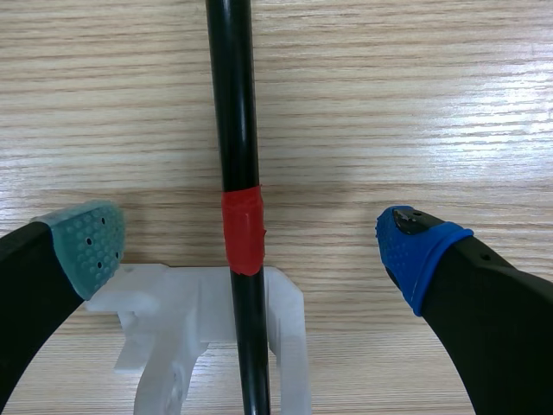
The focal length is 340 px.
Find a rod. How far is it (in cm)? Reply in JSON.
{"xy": [232, 104], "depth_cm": 9.4}
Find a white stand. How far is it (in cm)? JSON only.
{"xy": [174, 319], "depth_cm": 13.2}
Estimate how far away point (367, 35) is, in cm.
11.2
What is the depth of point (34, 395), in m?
0.20
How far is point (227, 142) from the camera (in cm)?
9.8
